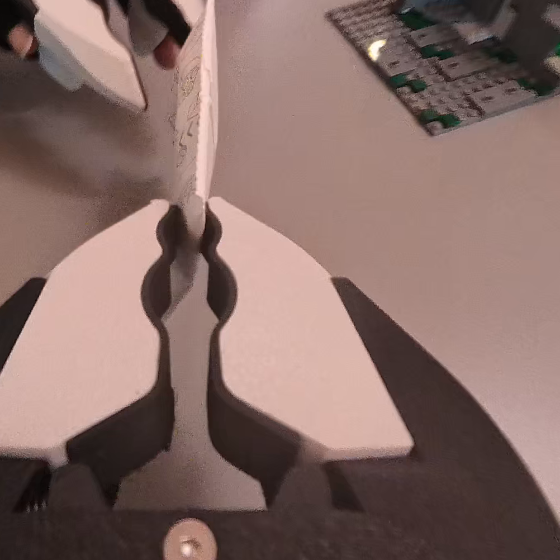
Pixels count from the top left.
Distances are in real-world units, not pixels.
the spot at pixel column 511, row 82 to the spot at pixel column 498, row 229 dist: 0.105m
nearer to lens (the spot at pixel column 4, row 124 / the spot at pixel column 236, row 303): the spot at pixel column 236, row 303
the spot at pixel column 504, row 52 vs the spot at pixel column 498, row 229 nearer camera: the spot at pixel column 498, row 229
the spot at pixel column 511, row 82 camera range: 0.295m
